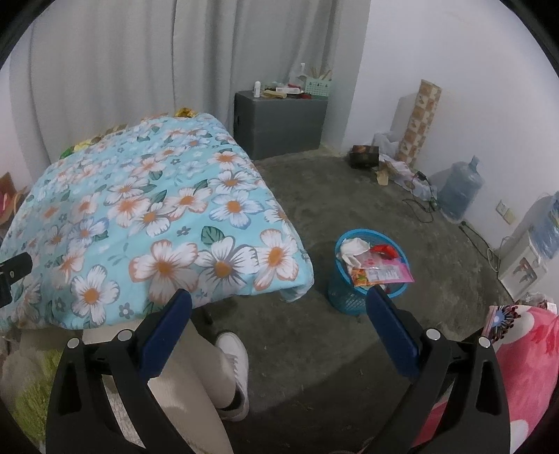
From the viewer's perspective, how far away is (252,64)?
1101mm

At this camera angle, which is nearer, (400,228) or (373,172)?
(400,228)

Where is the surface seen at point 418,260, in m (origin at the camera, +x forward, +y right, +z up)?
(0.869, 0.678, -0.143)

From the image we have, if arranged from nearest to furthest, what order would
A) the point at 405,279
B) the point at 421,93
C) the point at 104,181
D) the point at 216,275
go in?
the point at 216,275 < the point at 104,181 < the point at 405,279 < the point at 421,93

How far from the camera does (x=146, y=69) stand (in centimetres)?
73.3

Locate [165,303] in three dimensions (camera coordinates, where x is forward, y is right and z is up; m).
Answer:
(0.178, -0.108, -0.069)

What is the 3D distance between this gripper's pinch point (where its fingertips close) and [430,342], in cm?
9.1

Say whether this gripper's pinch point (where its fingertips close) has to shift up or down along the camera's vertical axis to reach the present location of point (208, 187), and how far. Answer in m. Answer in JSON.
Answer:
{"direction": "up", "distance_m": 0.097}

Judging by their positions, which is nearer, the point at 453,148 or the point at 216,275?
the point at 216,275

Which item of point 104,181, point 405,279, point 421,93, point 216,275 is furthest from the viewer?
point 421,93

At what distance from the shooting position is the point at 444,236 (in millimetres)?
1017

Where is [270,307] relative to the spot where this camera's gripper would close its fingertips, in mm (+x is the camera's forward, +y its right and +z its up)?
(551, -23, -216)

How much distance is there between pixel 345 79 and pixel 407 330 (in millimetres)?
1590

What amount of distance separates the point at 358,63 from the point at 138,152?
1395 millimetres

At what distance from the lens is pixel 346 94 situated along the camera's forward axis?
120.4 cm

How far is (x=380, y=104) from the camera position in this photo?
1.309m

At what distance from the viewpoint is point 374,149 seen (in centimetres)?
132.3

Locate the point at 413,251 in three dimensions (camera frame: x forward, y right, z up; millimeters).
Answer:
(906, 672, -101)

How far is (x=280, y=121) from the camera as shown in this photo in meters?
1.199

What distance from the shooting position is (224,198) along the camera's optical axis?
0.267m

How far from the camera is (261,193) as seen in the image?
289mm

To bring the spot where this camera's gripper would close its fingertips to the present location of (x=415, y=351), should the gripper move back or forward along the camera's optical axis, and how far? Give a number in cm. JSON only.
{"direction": "back", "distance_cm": 7.2}

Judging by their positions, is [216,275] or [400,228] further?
[400,228]

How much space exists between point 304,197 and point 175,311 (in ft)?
3.438

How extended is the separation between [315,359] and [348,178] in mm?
1078

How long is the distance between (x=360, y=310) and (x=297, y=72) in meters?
1.482

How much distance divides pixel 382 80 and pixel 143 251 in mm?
1723
